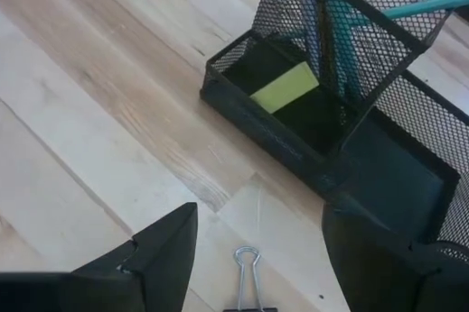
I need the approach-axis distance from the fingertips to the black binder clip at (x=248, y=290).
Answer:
About 4.6 cm.
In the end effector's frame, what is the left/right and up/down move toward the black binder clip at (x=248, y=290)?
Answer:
0.1 cm left, 8.2 cm down.
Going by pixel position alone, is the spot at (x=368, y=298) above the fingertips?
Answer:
No.
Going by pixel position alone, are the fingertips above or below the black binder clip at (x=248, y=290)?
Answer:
Above.
